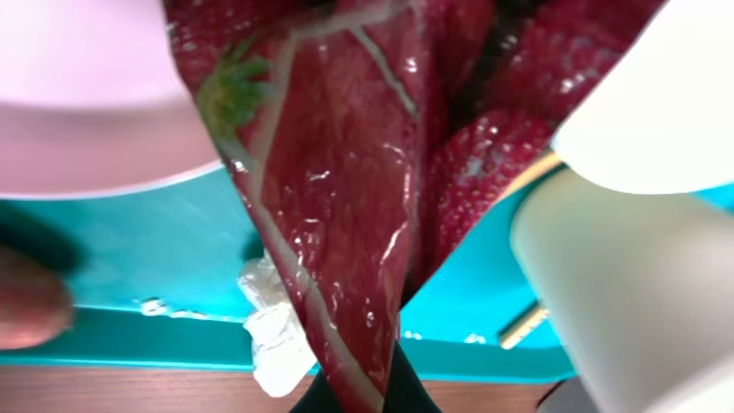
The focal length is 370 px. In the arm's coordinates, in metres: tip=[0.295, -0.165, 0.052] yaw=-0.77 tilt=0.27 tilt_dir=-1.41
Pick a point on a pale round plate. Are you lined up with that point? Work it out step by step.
Pale round plate: at (103, 133)
Where the gripper would land: (335, 217)
Offset right in the image ~ -0.059 m
Offset up in the image ~ 0.043 m
Image right, in the arm's axes = (cos(yaw), sin(yaw)) = (cos(-0.77), sin(-0.77)) = (0.718, -0.696)
Image up, in the arm's axes = (-sin(yaw), cos(yaw)) = (0.696, 0.718)
Move = offset right * image right + offset up * image up = -0.059 * (0.718, -0.696) + 0.043 * (0.696, 0.718) = (-0.012, 0.072) m
New position = tip + move = (0.295, -0.165) + (-0.012, 0.072) = (0.283, -0.093) m
Distance to move = sqrt((-0.012)**2 + 0.072**2) = 0.073 m
Lined up (within 0.02 m)? 0.073 >= 0.02, so no
